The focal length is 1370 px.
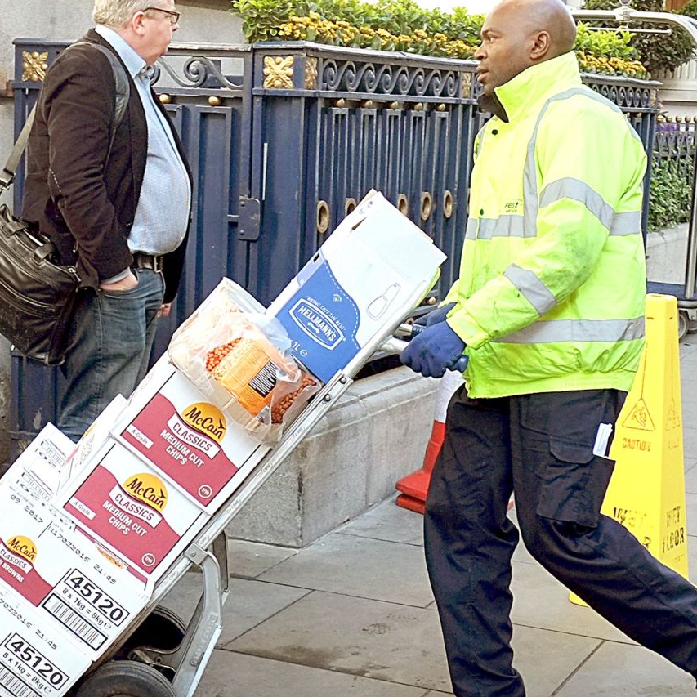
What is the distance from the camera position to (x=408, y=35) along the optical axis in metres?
6.07

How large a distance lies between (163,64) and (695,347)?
6205 mm

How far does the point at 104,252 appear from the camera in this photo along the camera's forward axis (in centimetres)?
399

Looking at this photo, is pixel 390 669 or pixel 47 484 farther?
pixel 390 669

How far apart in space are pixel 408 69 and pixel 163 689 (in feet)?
11.2

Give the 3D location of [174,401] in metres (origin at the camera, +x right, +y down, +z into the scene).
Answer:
(-0.42, 0.13, 3.29)

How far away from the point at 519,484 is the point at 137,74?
1.71m

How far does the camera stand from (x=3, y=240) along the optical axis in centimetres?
412

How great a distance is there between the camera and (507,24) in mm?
3439

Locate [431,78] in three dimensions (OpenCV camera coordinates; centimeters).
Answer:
(38, -122, 619)

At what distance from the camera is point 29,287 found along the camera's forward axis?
13.4 feet

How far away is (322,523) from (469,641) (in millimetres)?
1844

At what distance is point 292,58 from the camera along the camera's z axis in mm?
5100

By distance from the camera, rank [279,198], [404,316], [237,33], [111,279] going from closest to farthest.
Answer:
[404,316], [111,279], [279,198], [237,33]

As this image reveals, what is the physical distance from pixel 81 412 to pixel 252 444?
1.13 metres

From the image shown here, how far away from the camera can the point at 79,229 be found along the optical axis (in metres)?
3.98

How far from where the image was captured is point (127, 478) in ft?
10.9

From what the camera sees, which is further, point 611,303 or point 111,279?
point 111,279

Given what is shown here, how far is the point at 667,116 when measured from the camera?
12.5 metres

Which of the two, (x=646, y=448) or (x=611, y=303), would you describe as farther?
(x=646, y=448)

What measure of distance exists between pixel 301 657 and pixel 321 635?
8.0 inches

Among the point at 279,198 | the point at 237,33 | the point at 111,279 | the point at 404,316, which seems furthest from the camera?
the point at 237,33

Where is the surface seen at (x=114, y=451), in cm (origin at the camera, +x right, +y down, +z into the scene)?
(-57, 25, 332)
